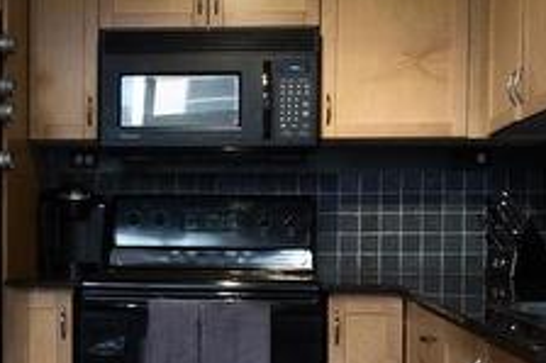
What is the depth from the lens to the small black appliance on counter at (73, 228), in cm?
329.7
